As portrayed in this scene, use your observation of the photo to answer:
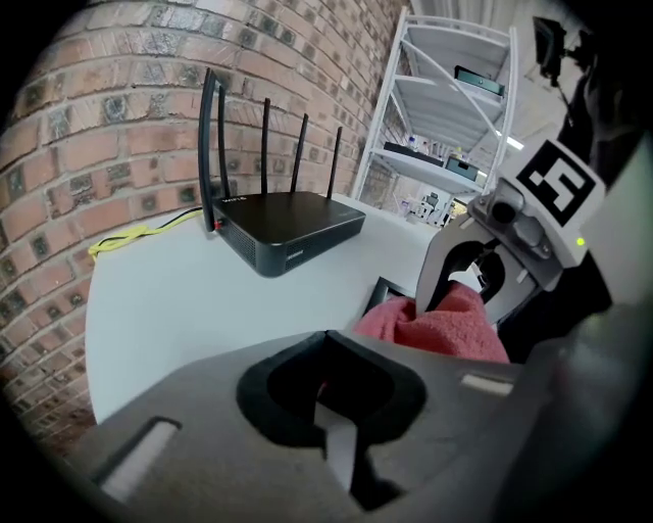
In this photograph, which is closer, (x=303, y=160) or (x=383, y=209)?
(x=303, y=160)

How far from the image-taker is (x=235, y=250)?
0.186 m

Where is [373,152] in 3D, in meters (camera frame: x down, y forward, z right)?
(-0.525, 0.669, 0.244)

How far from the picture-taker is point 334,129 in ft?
1.610

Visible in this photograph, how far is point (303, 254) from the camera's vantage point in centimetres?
18.8

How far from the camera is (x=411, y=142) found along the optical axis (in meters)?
0.846

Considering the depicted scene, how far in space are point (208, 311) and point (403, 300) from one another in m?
0.178

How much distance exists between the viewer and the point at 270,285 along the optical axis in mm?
158

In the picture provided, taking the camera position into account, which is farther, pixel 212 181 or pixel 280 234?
pixel 212 181

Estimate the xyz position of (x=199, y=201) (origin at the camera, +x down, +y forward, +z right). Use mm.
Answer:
(-125, 278, -281)

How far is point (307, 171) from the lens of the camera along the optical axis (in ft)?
1.671

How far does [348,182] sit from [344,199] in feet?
0.686

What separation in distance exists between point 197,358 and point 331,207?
295mm

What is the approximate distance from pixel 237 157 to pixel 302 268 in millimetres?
324

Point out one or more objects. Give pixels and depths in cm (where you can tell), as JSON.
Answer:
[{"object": "yellow cable", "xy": [134, 234]}, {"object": "cloth", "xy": [439, 328], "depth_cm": 7.7}]

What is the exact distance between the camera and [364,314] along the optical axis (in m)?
0.144

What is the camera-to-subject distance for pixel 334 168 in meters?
0.343

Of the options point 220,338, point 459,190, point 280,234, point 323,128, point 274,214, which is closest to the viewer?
point 220,338
